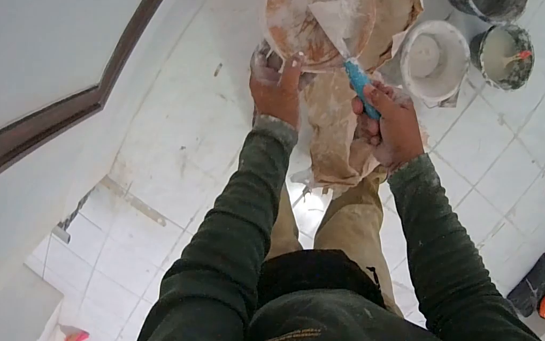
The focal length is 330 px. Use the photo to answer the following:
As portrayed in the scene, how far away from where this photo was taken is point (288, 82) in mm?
404

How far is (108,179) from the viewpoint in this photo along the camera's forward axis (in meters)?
1.305

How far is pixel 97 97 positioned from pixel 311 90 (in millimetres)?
585

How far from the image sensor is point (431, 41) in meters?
1.018

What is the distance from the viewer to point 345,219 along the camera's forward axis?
2.728 feet

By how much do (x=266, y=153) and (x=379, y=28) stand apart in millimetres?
457

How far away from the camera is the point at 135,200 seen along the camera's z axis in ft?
4.420

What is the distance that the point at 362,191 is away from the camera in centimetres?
106.5

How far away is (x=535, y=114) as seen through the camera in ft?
3.494

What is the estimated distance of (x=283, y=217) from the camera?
694 mm

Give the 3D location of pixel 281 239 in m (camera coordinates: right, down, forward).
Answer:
(0.016, 0.138, 0.649)

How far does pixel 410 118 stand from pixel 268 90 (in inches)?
7.29

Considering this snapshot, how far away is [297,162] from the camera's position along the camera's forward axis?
1228mm

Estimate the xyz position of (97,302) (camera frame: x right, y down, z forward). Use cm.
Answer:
(-106.7, 80.3, 167.8)

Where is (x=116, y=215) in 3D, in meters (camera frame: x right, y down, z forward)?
(-0.712, 0.213, 1.382)
